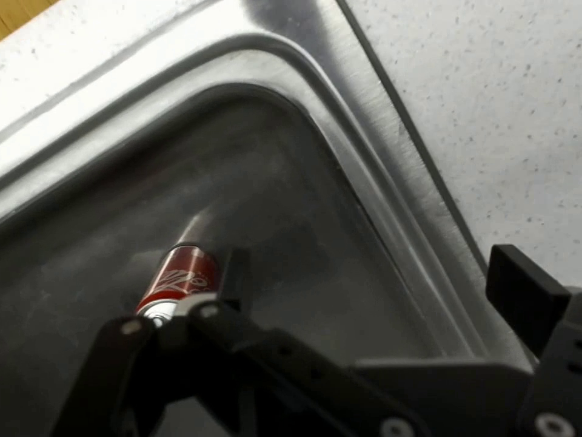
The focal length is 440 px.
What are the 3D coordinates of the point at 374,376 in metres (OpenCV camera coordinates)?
(0.018, 0.033, 0.094)

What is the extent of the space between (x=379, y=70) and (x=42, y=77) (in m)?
0.183

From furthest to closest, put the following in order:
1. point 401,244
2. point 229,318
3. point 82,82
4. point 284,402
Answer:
point 401,244
point 82,82
point 229,318
point 284,402

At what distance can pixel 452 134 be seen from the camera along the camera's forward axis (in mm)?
274

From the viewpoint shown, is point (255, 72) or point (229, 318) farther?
point (255, 72)

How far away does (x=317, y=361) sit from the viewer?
0.296ft

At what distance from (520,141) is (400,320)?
138mm

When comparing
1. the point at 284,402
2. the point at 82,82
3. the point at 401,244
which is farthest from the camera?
the point at 401,244

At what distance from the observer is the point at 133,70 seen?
0.230 m

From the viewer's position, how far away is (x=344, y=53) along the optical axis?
0.254 meters

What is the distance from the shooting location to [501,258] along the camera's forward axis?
0.152 meters

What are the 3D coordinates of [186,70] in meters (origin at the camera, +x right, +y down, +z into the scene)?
(-0.056, -0.079, 0.237)

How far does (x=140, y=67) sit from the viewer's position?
0.756 ft

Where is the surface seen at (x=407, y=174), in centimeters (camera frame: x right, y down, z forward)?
(7.1, -2.7, 27.3)

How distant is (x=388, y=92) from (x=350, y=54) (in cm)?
3.2

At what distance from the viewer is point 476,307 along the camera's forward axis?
29.6cm

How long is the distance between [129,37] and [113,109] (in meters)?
0.038

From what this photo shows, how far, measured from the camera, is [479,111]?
0.890 ft

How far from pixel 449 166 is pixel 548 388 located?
0.216m

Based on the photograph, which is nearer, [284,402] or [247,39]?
[284,402]

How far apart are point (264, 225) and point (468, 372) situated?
0.203 m

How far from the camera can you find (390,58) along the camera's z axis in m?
0.257

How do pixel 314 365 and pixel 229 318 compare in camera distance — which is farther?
pixel 229 318
